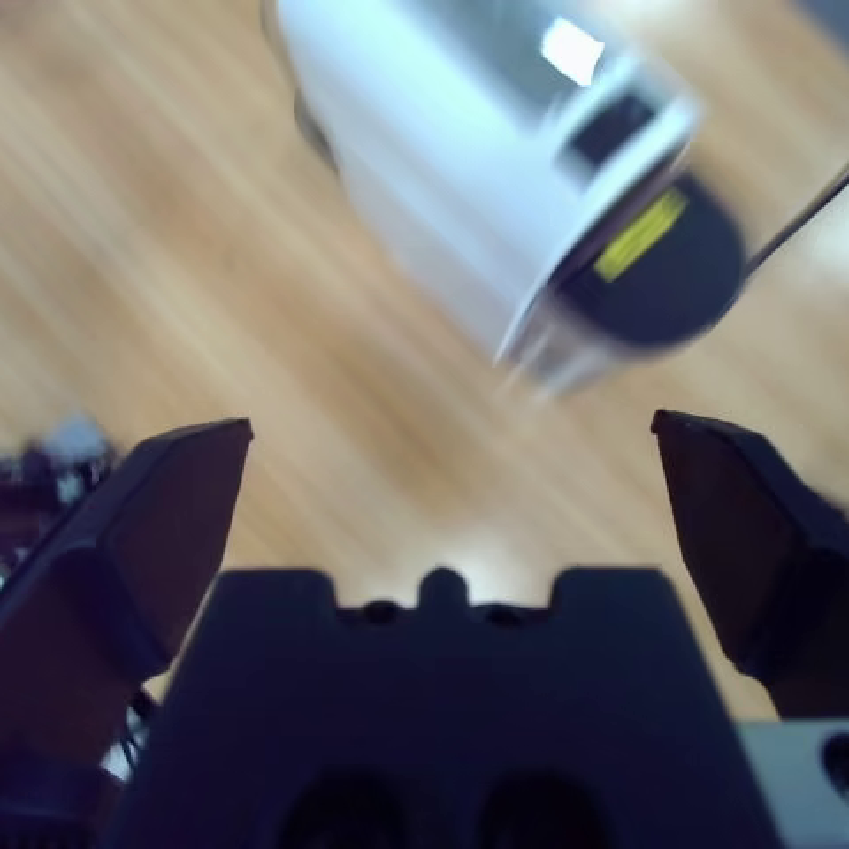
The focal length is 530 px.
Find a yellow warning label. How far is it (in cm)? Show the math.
Pixel: (650, 229)
Opposite edges: (600, 275), (680, 195)
Size in the image = √((680 - 600)² + (275 - 195)²) = 113 px
Real size ≈ 5.8 cm
Depth = focal length × real size / size in the image = 530 × 5.8 / 113 = 27.2 cm
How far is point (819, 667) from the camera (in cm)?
7.3
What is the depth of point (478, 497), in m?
0.417
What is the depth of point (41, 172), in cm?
42.6
